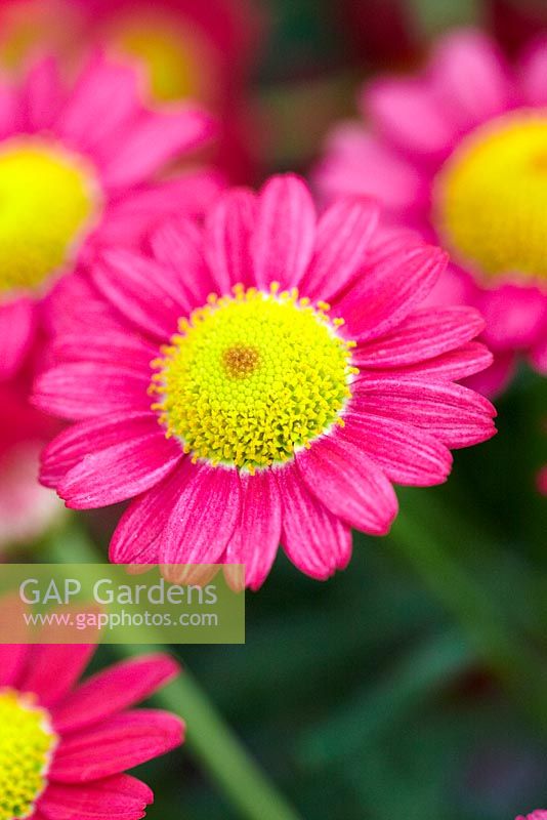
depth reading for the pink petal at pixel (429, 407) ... 6 inches
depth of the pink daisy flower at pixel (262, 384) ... 6 inches
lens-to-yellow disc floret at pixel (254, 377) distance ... 6 inches
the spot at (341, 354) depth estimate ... 6 inches
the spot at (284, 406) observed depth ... 6 inches
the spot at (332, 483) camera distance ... 6 inches
